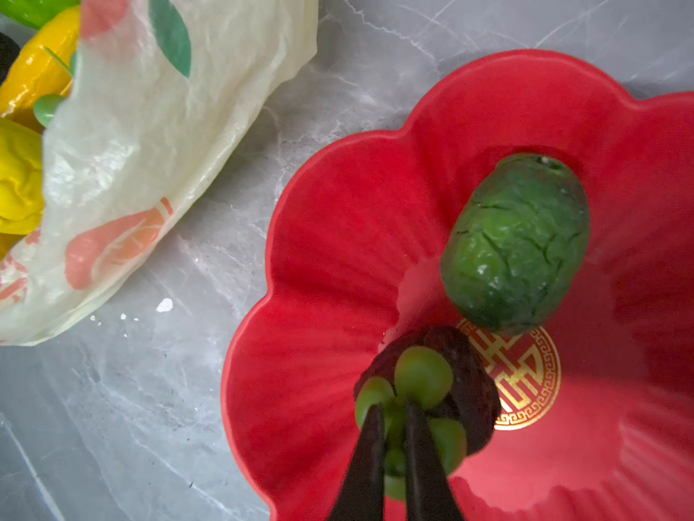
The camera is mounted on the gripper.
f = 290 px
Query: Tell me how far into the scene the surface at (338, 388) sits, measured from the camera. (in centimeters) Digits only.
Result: 16.4
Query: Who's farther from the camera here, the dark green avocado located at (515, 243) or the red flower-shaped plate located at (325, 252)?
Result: red flower-shaped plate
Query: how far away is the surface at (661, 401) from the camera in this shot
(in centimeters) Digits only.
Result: 11.7
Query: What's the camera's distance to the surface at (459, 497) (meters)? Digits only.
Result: 0.149
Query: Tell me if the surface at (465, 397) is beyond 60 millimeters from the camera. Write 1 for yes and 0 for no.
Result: 1
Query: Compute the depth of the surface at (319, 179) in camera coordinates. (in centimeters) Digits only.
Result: 13.2
